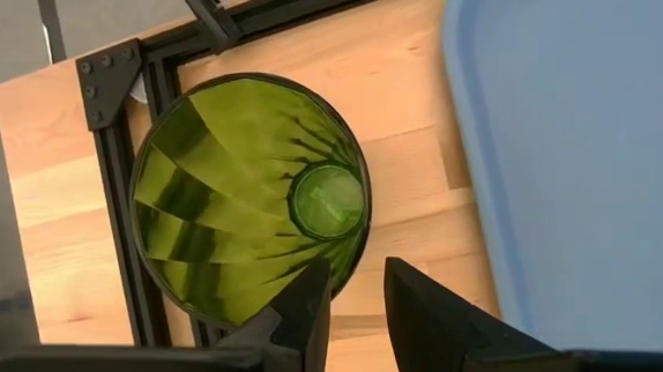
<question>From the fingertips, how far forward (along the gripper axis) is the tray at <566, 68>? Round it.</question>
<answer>Approximately 6 in.</answer>
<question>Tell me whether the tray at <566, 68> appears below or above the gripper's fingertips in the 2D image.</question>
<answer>In the 2D image, the tray at <566, 68> is above the gripper's fingertips.</answer>
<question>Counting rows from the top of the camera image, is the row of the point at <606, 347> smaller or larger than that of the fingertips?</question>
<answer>The row number is larger for the point at <606, 347>.</answer>
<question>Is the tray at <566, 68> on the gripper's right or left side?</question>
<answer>That's right.</answer>
